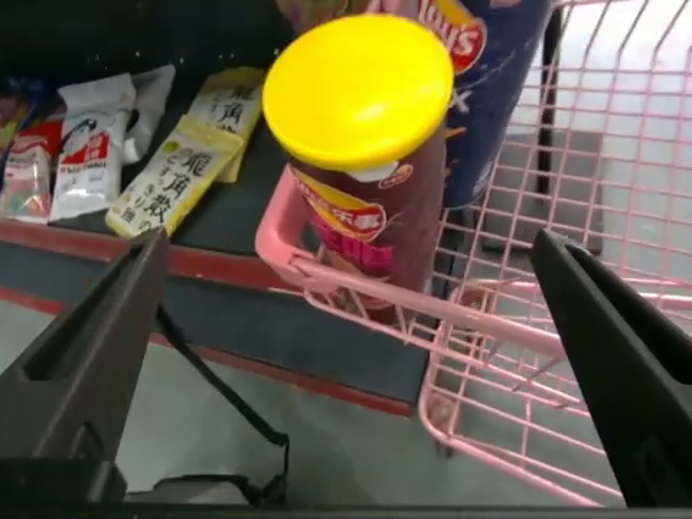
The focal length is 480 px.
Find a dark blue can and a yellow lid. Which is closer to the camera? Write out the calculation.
Dark blue can: at (489, 29), depth ≈ 22.4 cm
Yellow lid: at (358, 87), depth ≈ 17.2 cm
Compare the depths: 17.2 < 22.4
Closer: yellow lid
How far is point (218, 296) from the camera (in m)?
1.03
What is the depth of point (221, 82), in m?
0.69
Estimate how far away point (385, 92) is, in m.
0.17
